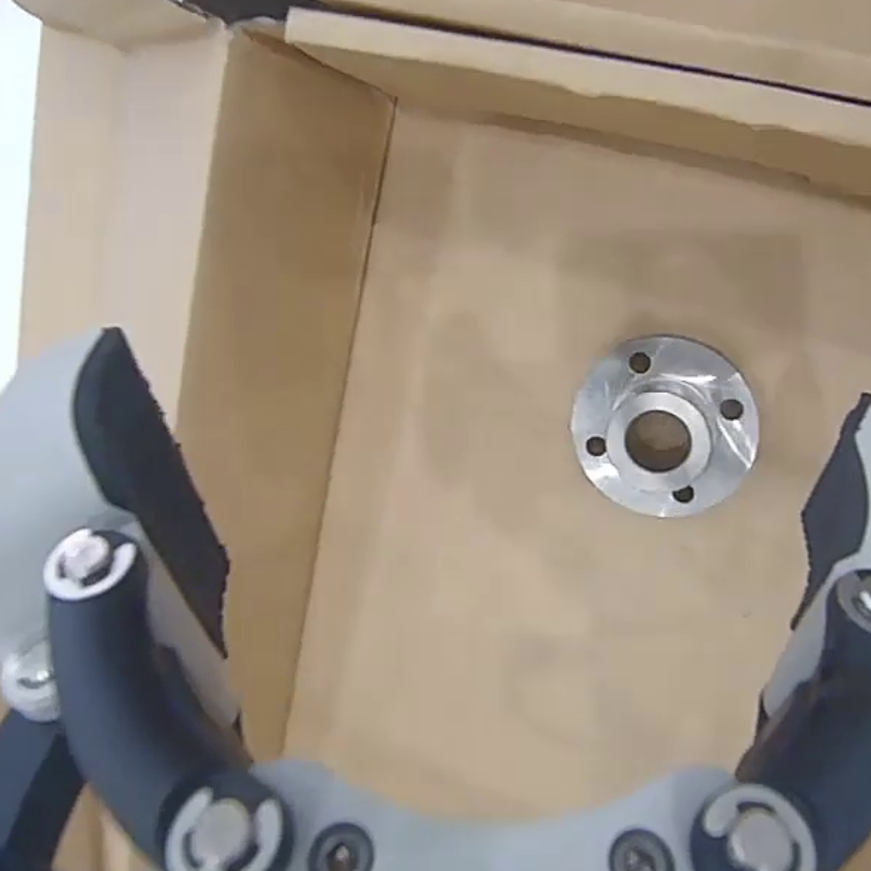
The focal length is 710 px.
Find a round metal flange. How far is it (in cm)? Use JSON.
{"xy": [662, 414], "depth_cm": 21.2}
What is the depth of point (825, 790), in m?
0.064
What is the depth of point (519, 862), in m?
0.059
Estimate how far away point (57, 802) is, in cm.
7.7
